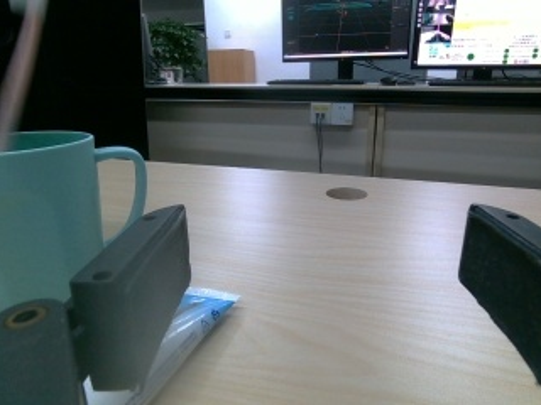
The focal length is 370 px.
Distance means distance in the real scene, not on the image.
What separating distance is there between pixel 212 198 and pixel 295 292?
0.714 feet

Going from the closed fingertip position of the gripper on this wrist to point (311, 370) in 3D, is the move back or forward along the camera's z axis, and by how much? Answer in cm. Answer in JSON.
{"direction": "forward", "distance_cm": 6.8}

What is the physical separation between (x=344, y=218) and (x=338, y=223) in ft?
0.05

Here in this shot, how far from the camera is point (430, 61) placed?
1532mm

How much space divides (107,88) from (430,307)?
1504mm

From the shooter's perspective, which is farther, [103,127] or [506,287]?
[103,127]

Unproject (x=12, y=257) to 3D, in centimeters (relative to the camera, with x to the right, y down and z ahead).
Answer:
(-14.2, 3.0, 21.0)

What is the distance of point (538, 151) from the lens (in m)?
1.25

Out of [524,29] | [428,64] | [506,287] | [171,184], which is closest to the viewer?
[506,287]

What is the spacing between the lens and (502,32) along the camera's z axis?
136.6cm

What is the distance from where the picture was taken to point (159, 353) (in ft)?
0.55

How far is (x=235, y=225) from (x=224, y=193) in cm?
10.4

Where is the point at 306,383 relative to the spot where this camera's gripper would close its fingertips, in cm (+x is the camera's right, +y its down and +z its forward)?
(0.1, 7.9, 6.0)

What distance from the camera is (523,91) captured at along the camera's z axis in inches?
36.89

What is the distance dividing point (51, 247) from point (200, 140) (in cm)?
148.5

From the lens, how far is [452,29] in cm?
144.5

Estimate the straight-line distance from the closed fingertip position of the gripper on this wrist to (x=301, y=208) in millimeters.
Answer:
283

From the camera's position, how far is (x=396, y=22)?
1554mm

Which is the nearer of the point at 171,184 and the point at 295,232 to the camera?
the point at 295,232

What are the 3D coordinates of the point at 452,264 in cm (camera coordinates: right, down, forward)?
(13.9, 4.7, 27.1)

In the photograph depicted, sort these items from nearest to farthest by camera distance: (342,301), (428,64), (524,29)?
(342,301) < (524,29) < (428,64)

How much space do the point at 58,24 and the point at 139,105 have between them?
36.6cm

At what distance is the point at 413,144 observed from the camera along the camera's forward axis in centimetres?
139.4

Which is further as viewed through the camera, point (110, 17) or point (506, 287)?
point (110, 17)

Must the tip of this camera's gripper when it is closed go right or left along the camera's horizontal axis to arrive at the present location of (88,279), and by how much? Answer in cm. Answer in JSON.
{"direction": "left", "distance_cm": 4.8}

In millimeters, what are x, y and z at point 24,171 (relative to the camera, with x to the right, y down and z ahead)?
(-127, -16, 198)

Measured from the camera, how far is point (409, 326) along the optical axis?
20.6 centimetres
